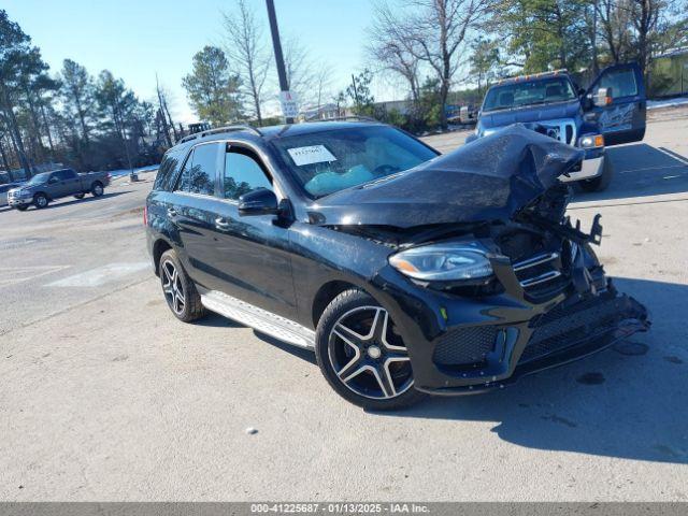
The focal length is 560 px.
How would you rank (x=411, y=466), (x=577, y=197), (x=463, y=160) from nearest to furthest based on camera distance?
(x=411, y=466)
(x=463, y=160)
(x=577, y=197)

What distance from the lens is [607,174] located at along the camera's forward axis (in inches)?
366

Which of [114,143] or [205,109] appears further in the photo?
[114,143]

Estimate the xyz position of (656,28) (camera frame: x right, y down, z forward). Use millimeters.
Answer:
(19571, -14384, 35188)

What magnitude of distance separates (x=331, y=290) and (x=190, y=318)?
248cm

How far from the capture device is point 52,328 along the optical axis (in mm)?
6008

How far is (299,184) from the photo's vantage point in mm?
3877

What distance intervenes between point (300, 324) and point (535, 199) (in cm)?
173

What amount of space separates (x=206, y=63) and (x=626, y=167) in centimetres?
4480

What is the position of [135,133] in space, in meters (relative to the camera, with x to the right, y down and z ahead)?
(-25.08, -14.97, 67.69)

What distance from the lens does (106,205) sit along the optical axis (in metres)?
22.2

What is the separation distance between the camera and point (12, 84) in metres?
49.9

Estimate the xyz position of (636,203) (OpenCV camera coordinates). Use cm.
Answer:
(418, -77, 801)

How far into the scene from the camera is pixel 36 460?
3.39 m

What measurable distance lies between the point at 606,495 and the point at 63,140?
73457 mm

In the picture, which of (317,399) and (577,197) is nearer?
(317,399)

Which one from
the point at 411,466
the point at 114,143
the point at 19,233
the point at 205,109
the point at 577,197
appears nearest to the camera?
the point at 411,466

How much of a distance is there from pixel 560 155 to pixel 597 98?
6.97m

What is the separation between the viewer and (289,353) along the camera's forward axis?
4488 mm

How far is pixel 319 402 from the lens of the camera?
3639 mm

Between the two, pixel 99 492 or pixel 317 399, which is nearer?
pixel 99 492

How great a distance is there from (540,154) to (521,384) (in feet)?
4.67

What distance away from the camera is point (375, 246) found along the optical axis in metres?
3.18
